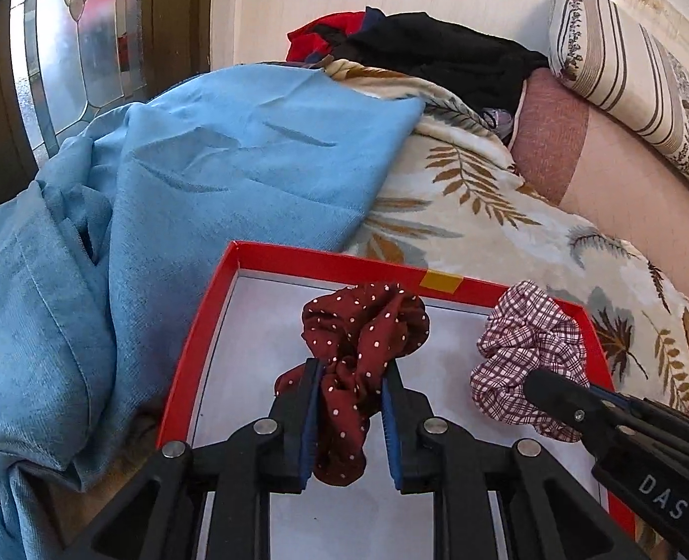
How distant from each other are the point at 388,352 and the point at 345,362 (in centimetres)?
1.7

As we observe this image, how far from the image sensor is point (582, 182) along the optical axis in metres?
0.364

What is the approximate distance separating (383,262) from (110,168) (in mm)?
291

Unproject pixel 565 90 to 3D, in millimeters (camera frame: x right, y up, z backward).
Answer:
(363, 321, -335)

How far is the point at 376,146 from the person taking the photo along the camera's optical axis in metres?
0.300

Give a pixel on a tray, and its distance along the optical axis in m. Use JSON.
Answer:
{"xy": [336, 260], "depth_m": 0.173}

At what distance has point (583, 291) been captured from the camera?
0.247 m

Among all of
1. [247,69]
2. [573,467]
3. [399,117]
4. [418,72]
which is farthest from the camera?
[418,72]

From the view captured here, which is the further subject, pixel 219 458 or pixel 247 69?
pixel 247 69

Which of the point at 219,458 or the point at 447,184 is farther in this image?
the point at 447,184

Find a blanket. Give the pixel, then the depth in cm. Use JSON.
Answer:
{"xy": [480, 214], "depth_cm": 29.2}

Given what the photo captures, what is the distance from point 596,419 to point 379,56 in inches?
23.50

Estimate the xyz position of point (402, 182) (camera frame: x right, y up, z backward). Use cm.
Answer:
(5.8, 10.0, -30.0)

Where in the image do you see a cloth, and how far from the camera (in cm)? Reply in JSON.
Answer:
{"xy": [156, 214], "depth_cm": 16.9}

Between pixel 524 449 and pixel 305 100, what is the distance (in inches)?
16.55

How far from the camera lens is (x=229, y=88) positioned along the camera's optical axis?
0.345 m

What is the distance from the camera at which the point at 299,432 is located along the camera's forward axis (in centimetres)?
7.7

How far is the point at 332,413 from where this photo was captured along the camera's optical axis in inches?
3.85

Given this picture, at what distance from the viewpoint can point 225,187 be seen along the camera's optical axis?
0.226 m

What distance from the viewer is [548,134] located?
1.208ft
